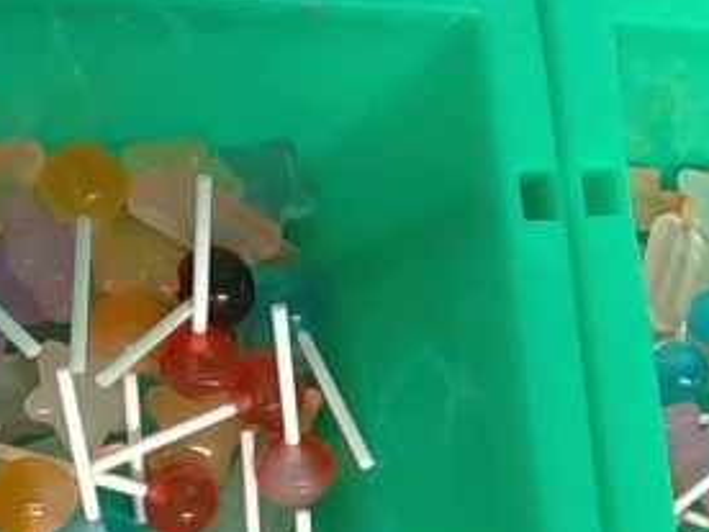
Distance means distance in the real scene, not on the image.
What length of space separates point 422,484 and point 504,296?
40 mm

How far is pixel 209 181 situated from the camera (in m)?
0.168

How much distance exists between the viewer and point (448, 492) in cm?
15.4

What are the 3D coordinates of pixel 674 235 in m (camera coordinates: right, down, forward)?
(0.074, -0.007, 0.233)

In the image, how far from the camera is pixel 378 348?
174mm

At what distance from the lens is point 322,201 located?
0.634 feet

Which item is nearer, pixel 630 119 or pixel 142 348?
pixel 142 348

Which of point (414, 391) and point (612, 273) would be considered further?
point (414, 391)

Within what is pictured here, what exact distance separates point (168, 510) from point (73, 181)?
0.193 ft

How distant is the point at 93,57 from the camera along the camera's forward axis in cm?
14.0

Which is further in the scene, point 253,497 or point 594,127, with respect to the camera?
point 253,497

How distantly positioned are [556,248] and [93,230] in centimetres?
8.0

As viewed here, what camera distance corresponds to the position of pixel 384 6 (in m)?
0.136

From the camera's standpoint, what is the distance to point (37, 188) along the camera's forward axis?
0.173 meters

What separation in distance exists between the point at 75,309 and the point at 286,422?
42 millimetres

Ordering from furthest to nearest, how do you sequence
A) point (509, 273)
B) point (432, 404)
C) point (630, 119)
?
point (630, 119)
point (432, 404)
point (509, 273)

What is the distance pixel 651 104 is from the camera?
19.3 centimetres

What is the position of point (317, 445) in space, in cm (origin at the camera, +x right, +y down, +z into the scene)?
(-0.7, 3.3, 18.4)

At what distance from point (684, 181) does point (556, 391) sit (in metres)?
0.126

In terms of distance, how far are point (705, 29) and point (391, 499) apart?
9.1 cm

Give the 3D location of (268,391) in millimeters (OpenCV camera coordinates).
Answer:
(-16, 23, 184)

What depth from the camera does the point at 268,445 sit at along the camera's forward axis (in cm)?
18.5

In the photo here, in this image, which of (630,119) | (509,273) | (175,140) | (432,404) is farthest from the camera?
(630,119)
